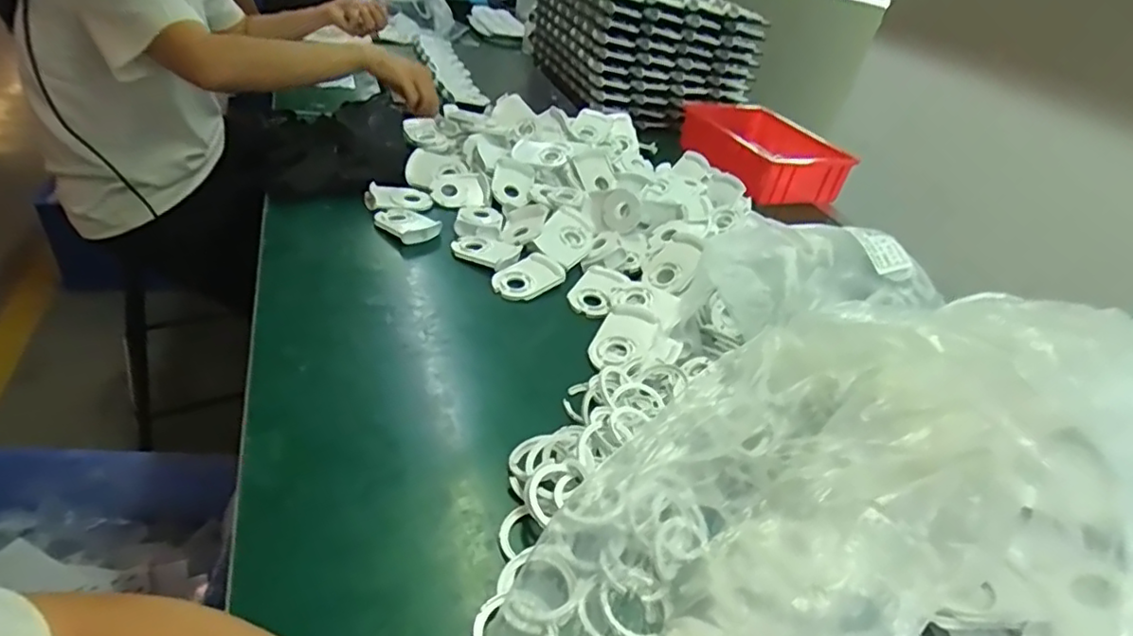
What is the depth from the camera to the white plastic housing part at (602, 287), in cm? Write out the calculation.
Opposite edges: (614, 270), (579, 313)
True span parallel to the image plane ~ 6.4 cm
Span in pixels = sqrt((614 - 579)**2 + (313 - 270)**2) = 55 px
Focal length ~ 610 px
Distance = focal length * true span / span in pixels = 610 * 6.4 / 55 = 71.0 cm
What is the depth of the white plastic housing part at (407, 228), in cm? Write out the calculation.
Opposite edges: (375, 213), (434, 238)
True span parallel to the image plane ~ 7.9 cm
Span in pixels = sqrt((434 - 375)**2 + (238 - 213)**2) = 64 px
Distance = focal length * true span / span in pixels = 610 * 7.9 / 64 = 75.3 cm
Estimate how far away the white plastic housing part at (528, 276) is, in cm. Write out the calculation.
Opposite edges: (498, 293), (557, 262)
True span parallel to the image plane ~ 7.6 cm
Span in pixels = sqrt((557 - 498)**2 + (293 - 262)**2) = 67 px
Distance = focal length * true span / span in pixels = 610 * 7.6 / 67 = 69.2 cm
